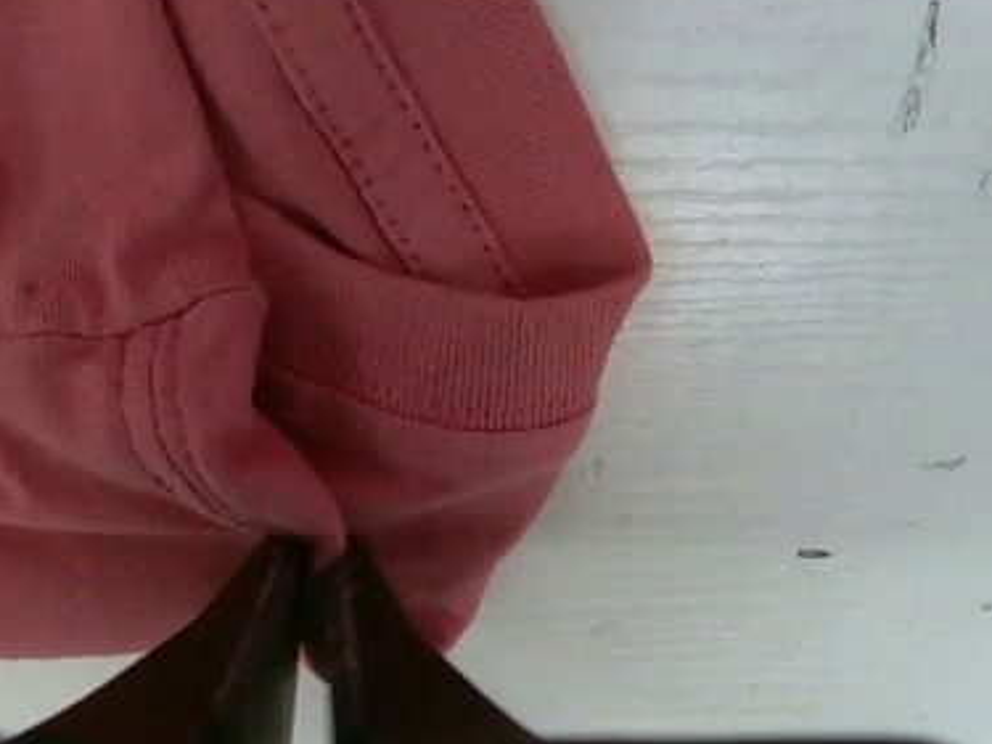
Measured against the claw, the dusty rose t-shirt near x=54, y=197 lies left.
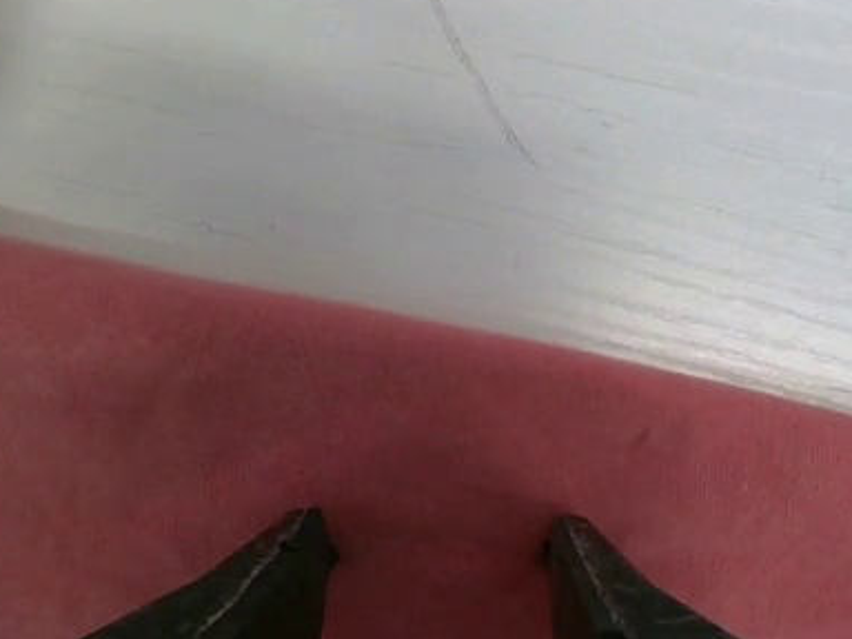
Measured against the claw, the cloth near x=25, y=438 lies left.
